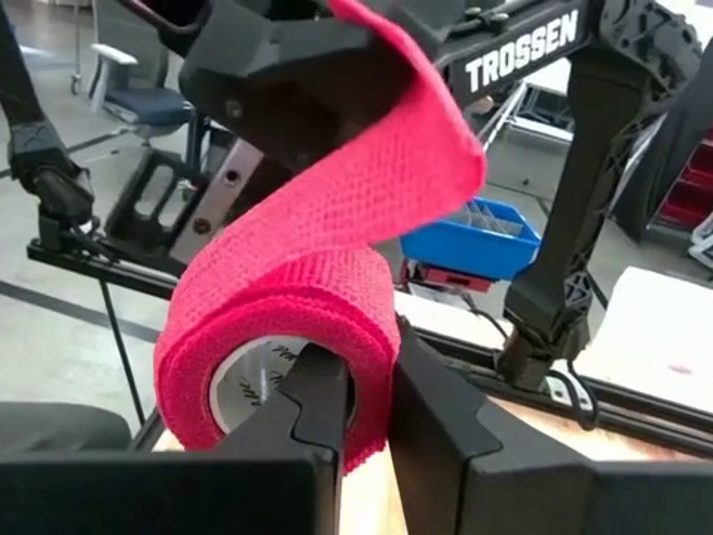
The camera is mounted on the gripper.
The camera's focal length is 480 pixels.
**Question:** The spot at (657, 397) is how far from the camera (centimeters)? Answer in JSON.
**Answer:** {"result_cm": 63.8}

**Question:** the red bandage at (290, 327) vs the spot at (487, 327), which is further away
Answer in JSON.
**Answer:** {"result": "spot at (487, 327)"}

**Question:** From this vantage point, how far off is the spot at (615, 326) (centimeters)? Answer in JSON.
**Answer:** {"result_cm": 176.2}

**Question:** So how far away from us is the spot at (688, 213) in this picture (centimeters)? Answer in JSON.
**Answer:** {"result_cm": 392.6}

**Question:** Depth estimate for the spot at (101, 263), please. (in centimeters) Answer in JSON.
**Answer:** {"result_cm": 58.6}

